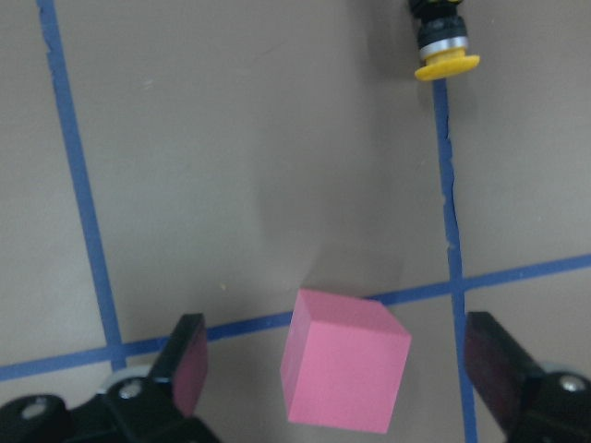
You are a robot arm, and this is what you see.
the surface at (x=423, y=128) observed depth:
29.4cm.
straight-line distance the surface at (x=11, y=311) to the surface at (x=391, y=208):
25.8cm.
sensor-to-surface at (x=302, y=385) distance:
24.0cm.
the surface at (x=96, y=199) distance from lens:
27.3cm.
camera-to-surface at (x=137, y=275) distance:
28.2cm.
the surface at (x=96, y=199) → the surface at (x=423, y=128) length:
21.9cm.
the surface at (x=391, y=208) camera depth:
29.8cm.
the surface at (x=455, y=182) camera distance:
30.1cm.
